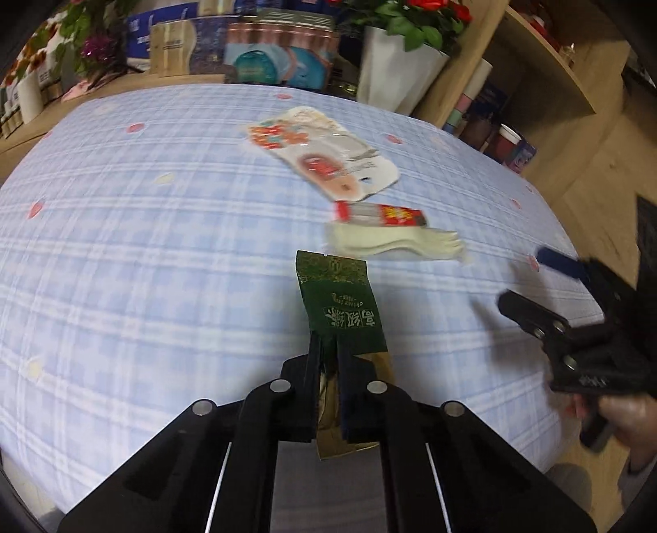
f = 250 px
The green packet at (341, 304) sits 12 cm from the camera.
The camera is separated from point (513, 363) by 17 cm.
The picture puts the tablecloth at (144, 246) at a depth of 14 cm.
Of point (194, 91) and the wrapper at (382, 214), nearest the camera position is the wrapper at (382, 214).
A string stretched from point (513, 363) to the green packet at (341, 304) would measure 18 cm.
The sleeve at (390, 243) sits 18 cm from the camera.
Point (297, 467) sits 10 cm from the camera.
